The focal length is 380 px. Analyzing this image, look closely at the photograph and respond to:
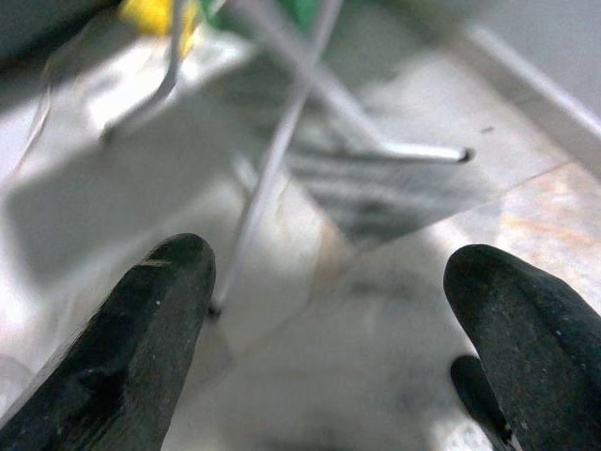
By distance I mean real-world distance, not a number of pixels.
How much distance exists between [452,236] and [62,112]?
919 millimetres

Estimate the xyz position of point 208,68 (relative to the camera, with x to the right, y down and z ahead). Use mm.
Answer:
(-234, -379, 901)

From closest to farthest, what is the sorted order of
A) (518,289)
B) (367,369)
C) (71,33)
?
1. (518,289)
2. (367,369)
3. (71,33)

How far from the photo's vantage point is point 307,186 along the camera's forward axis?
0.772m

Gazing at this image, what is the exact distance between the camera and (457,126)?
806mm

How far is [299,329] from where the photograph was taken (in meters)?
0.674

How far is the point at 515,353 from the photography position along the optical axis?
0.072 metres

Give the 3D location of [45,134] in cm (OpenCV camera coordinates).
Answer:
(-60.5, -21.3, 86.8)

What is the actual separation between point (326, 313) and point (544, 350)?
631 mm

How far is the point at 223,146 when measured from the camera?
0.828 m

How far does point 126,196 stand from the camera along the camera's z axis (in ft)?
2.674

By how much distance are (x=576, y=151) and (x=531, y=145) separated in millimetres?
89

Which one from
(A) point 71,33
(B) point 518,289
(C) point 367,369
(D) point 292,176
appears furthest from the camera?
(A) point 71,33

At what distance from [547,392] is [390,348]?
24.55 inches

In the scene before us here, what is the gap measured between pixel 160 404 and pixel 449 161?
79.4 centimetres

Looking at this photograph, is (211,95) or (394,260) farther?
(211,95)

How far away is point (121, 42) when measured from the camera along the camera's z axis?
946 mm

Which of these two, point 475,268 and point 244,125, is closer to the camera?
point 475,268

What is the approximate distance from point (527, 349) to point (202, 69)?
38.13 inches

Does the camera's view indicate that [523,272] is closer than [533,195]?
Yes

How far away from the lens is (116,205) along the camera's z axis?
812 millimetres

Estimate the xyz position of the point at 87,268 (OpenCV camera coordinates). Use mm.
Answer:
(-453, 87, 779)

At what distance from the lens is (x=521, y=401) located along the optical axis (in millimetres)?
70
